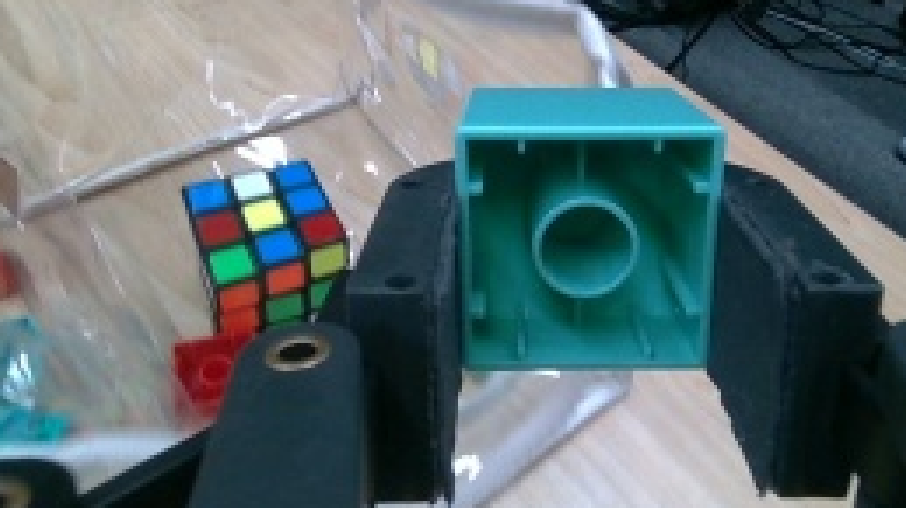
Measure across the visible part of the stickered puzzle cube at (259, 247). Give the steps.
Actual size ~ 5.5 cm
Edges: (203, 262), (342, 227)
Apparent size = sqrt((342 - 203)**2 + (262 - 227)**2) = 143 px
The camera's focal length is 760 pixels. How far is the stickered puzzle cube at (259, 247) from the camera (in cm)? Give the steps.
Distance = focal length * actual size / apparent size = 760 * 5.5 / 143 = 29.2 cm
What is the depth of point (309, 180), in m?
0.333
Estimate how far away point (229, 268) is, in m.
0.293
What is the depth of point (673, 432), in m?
0.336
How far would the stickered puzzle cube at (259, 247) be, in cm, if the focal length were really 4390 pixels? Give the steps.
Distance = focal length * actual size / apparent size = 4390 * 5.5 / 143 = 168.8 cm
